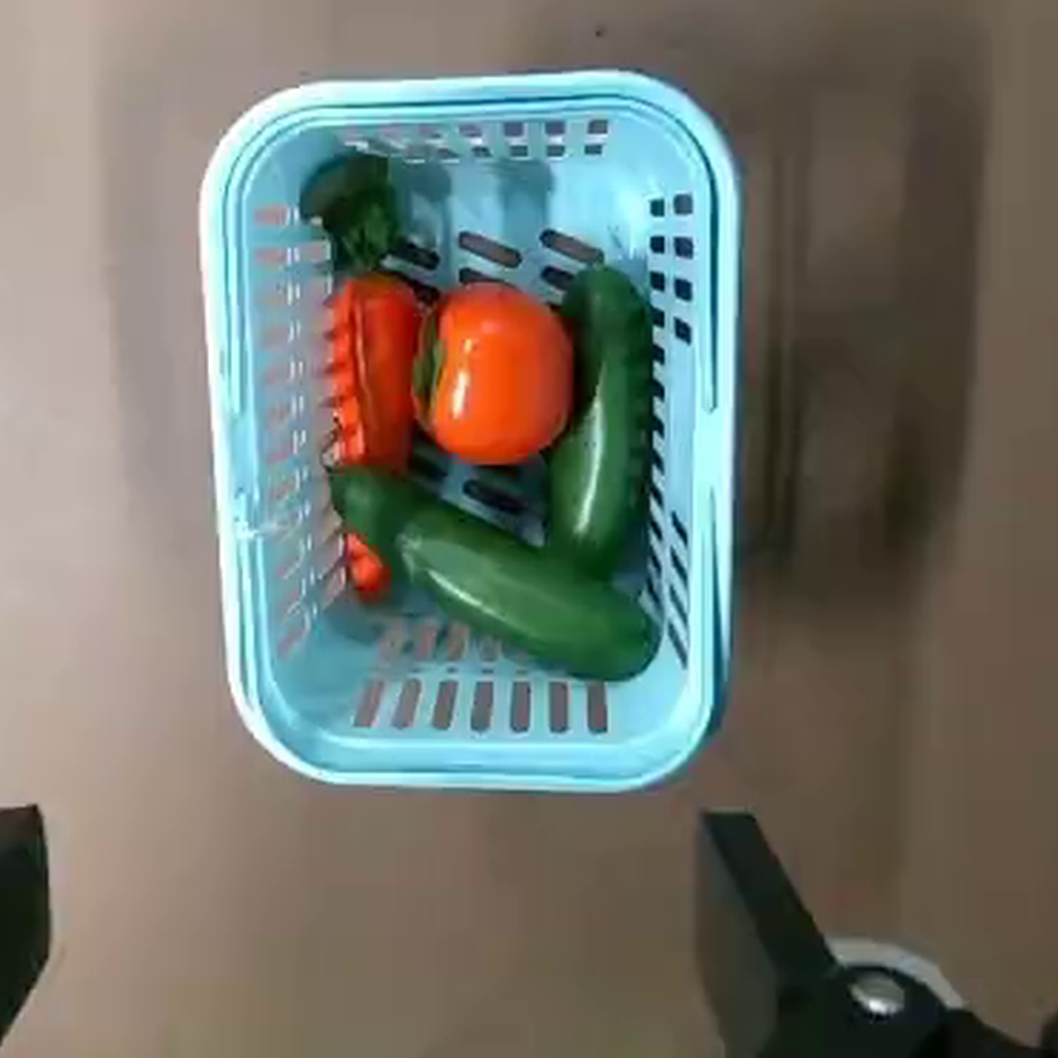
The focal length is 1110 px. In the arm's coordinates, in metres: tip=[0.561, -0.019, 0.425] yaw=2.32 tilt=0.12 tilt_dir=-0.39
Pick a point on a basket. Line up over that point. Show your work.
Basket: pixel (534, 175)
Where the gripper would land: (506, 429)
Error right in the picture ~ 0.011 m
Error up in the picture ~ 0.116 m
Picture right, in the arm's axes = (cos(yaw), sin(yaw)) = (cos(2.32), sin(2.32)) = (-0.681, 0.732)
Picture up, in the arm's axes = (-sin(yaw), cos(yaw)) = (-0.732, -0.681)
Move = error right * picture right + error up * picture up = 0.011 * (-0.681, 0.732) + 0.116 * (-0.732, -0.681) = (-0.092, -0.071) m
New position = tip + move = (0.561, -0.019) + (-0.092, -0.071) = (0.469, -0.090) m
Length of the move = sqrt((-0.092)**2 + (-0.071)**2) = 0.116 m
Lined up before moving (within 0.02 m)? 0.116 >= 0.02, so no
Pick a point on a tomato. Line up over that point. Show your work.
Tomato: pixel (497, 375)
Where the gripper would land: (506, 429)
Error right in the picture ~ -0.004 m
Error up in the picture ~ 0.025 m
Picture right, in the arm's axes = (cos(yaw), sin(yaw)) = (cos(2.32), sin(2.32)) = (-0.681, 0.732)
Picture up, in the arm's axes = (-sin(yaw), cos(yaw)) = (-0.732, -0.681)
Move = error right * picture right + error up * picture up = -0.004 * (-0.681, 0.732) + 0.025 * (-0.732, -0.681) = (-0.016, -0.020) m
New position = tip + move = (0.561, -0.019) + (-0.016, -0.020) = (0.545, -0.039) m
Length of the move = sqrt((-0.016)**2 + (-0.020)**2) = 0.026 m
Lined up before moving (within 0.02 m)? 0.026 >= 0.02, so no
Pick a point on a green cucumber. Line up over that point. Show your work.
Green cucumber: pixel (509, 588)
Where the gripper would land: (506, 429)
Error right in the picture ~ 0.002 m
Error up in the picture ~ -0.071 m
Picture right, in the arm's axes = (cos(yaw), sin(yaw)) = (cos(2.32), sin(2.32)) = (-0.681, 0.732)
Picture up, in the arm's axes = (-sin(yaw), cos(yaw)) = (-0.732, -0.681)
Move = error right * picture right + error up * picture up = 0.002 * (-0.681, 0.732) + (-0.071) * (-0.732, -0.681) = (0.051, 0.050) m
New position = tip + move = (0.561, -0.019) + (0.051, 0.050) = (0.612, 0.031) m
Length of the move = sqrt(0.051**2 + 0.050**2) = 0.071 m
Lined up before moving (within 0.02 m)? 0.071 >= 0.02, so no
